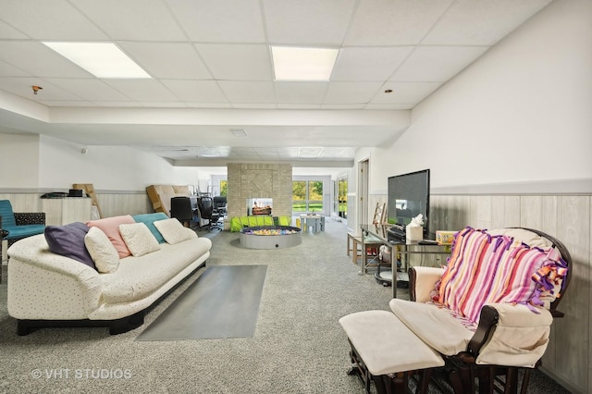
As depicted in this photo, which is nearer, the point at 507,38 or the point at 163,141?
the point at 507,38

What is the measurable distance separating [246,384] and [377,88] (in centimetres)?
318

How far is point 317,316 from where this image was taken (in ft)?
8.08

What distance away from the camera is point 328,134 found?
437 cm

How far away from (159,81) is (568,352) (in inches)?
166

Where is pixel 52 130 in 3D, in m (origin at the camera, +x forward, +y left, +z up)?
(4.14, 4.01, 1.09)

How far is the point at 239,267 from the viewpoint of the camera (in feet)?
13.4

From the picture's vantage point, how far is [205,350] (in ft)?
6.36

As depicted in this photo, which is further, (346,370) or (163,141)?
(163,141)

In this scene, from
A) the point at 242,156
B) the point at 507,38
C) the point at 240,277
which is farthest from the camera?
the point at 242,156

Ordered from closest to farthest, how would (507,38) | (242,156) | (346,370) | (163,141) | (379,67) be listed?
(346,370), (507,38), (379,67), (163,141), (242,156)

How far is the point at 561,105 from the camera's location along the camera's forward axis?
5.32 ft

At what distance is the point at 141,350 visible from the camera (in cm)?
193

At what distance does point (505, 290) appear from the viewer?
1414 millimetres

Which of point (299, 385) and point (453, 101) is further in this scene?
point (453, 101)

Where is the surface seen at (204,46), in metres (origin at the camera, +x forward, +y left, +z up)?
(2.23, 0.81, 1.33)

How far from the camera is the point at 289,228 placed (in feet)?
23.2

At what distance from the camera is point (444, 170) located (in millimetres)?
2920

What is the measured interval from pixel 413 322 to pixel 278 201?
25.4 feet

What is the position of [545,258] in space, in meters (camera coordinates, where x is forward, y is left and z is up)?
(1.32, -1.31, -0.32)

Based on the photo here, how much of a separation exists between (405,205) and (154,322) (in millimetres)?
2990

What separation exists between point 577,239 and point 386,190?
3.24 m

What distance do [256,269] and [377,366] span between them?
2983 millimetres
